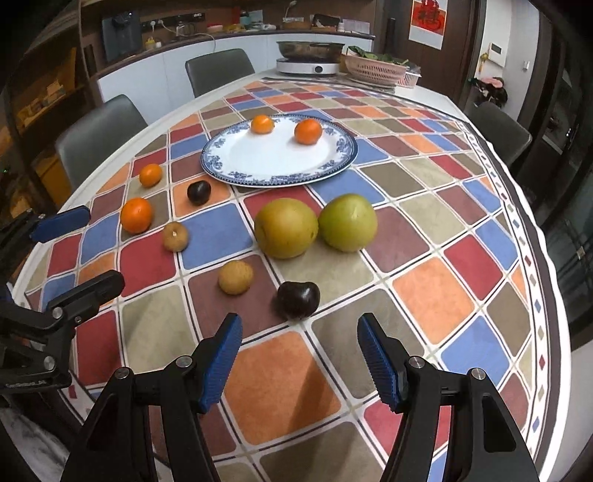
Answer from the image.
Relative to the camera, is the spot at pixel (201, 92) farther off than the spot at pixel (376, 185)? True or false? True
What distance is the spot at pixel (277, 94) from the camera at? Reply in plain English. Around 48.5 cm.
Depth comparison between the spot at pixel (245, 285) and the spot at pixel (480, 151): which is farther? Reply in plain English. The spot at pixel (480, 151) is more distant.
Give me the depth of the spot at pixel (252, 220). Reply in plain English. That's 22.0 cm.
